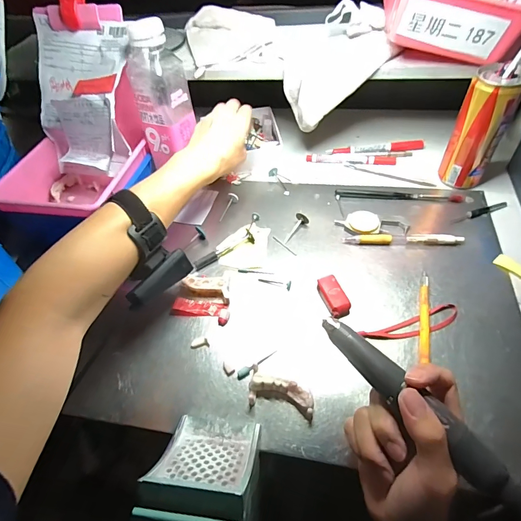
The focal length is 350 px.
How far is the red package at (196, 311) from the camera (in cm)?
38.3
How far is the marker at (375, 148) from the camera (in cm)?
55.6
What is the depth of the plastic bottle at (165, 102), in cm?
43.9
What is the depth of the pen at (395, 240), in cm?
43.1
